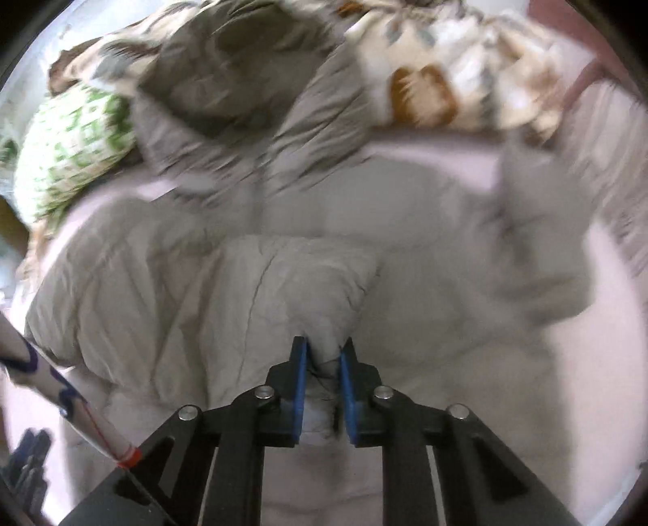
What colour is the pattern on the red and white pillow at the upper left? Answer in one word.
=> Green
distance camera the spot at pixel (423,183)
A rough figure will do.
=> 233 millimetres
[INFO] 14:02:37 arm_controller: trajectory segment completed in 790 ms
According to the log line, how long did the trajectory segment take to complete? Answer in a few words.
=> It took 790 ms
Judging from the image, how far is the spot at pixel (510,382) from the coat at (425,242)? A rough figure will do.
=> 137 millimetres
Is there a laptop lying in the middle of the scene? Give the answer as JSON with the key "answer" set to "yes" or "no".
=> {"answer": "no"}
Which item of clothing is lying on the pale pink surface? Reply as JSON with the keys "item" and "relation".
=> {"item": "grey hooded jacket", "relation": "on the pale pink surface"}
